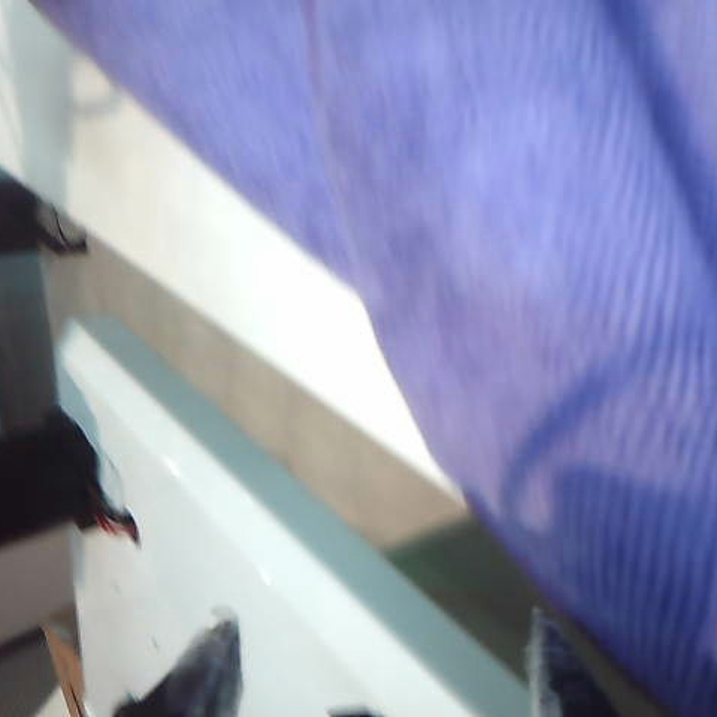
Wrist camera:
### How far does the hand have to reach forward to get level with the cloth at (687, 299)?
Approx. 33 millimetres

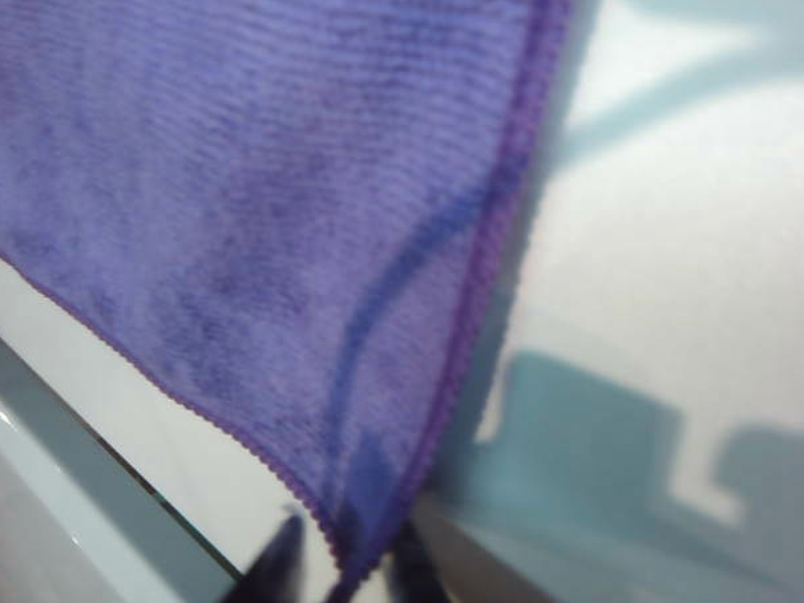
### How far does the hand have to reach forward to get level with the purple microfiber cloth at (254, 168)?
Approx. 30 millimetres

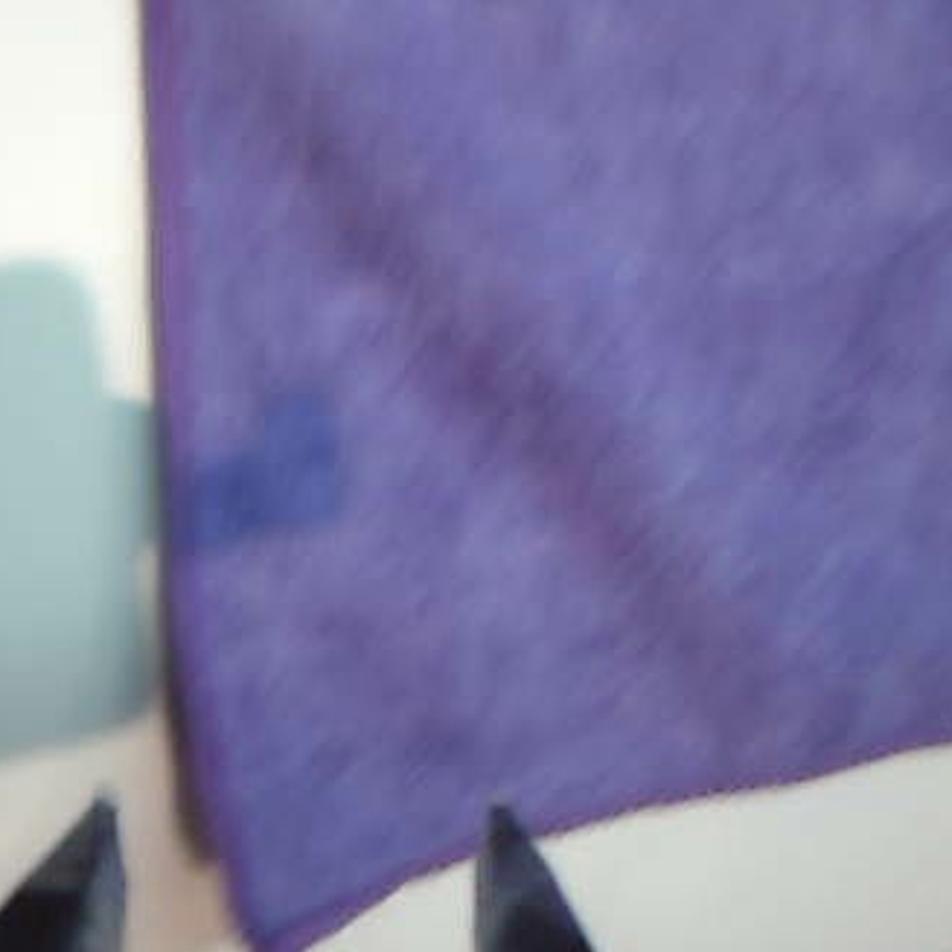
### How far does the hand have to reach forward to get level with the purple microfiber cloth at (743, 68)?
Approx. 131 millimetres

